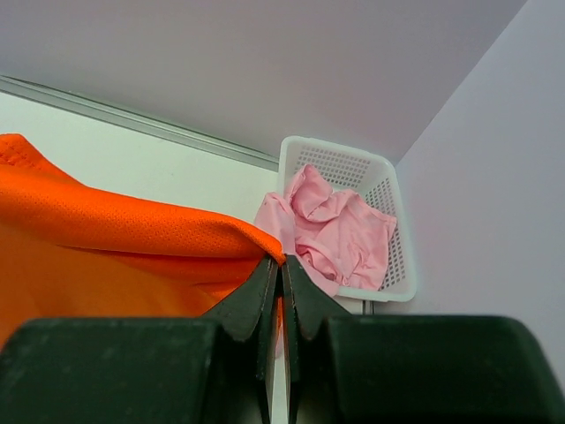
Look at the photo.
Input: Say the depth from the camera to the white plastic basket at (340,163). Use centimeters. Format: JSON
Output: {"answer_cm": 79.6}
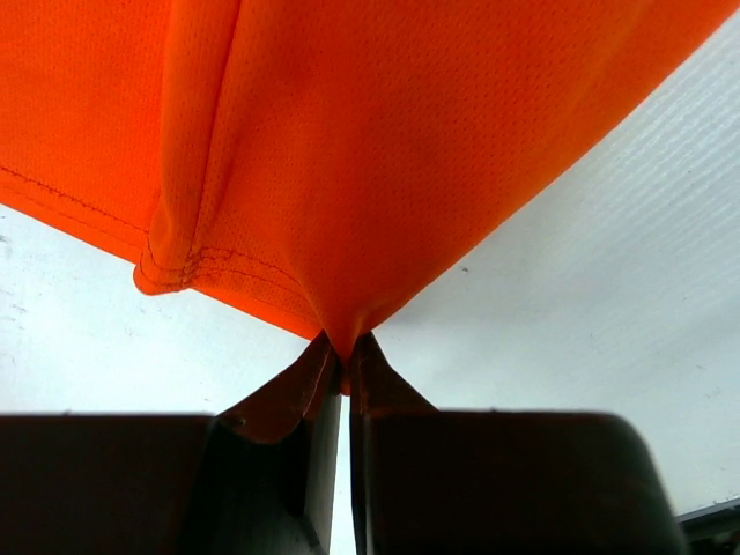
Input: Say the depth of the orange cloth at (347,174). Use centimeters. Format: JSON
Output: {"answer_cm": 11.6}
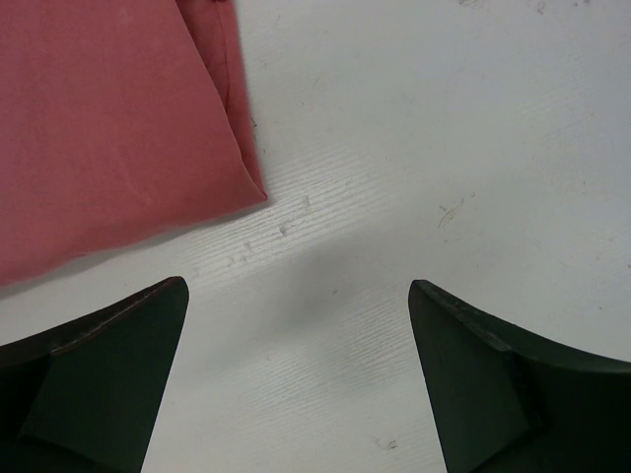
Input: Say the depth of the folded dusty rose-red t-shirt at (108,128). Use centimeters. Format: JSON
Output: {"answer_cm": 24.4}
